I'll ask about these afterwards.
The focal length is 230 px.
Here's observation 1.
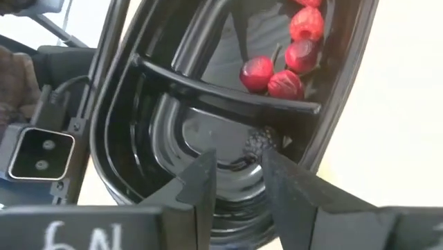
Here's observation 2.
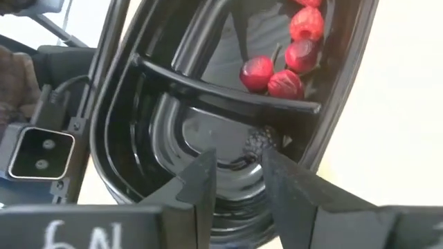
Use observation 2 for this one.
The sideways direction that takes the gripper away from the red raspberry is left.
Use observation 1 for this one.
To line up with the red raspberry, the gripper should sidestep right.
